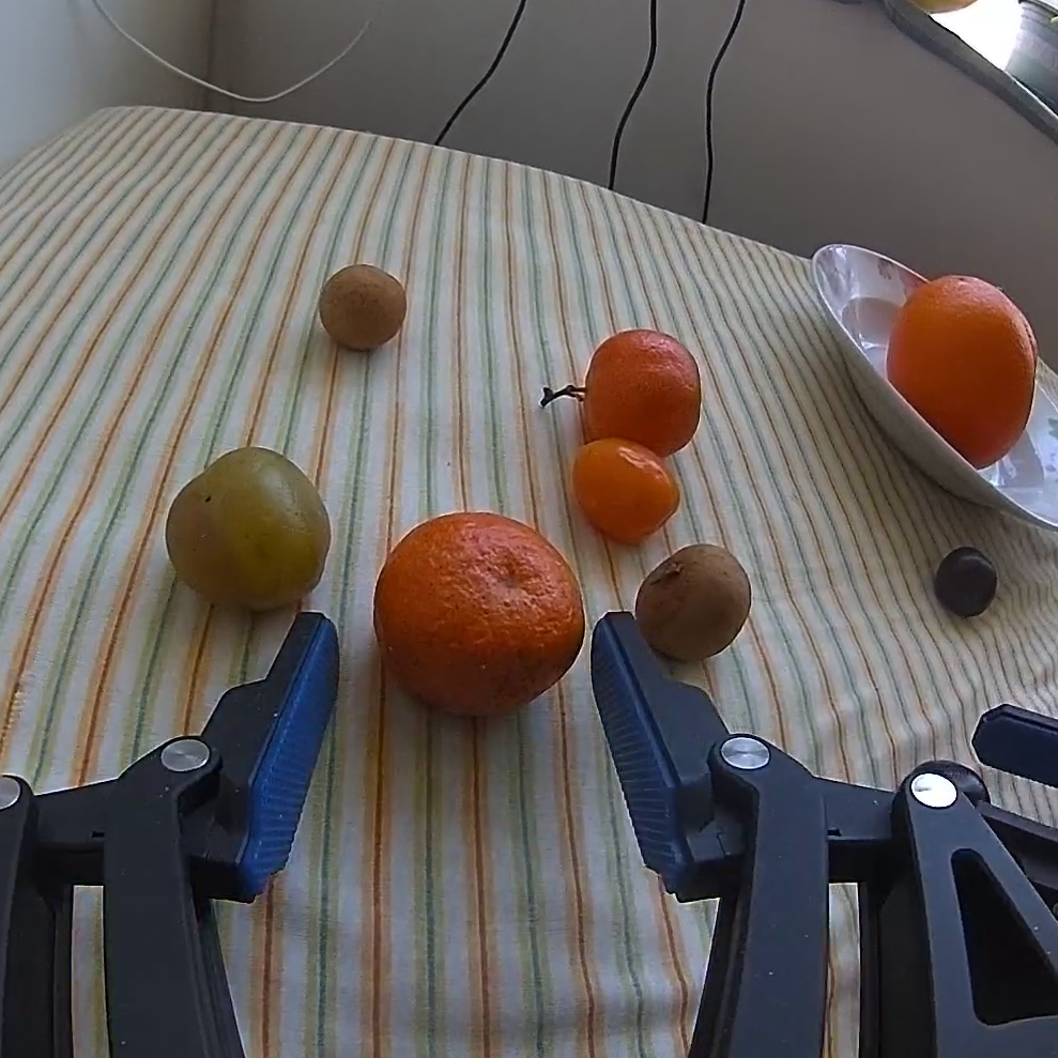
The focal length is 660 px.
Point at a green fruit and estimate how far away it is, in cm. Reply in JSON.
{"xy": [249, 526], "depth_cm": 11.2}
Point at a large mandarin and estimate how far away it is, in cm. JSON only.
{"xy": [479, 612], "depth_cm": 10.6}
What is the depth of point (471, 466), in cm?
16.9
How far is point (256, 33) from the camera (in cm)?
38.8
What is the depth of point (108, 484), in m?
0.14
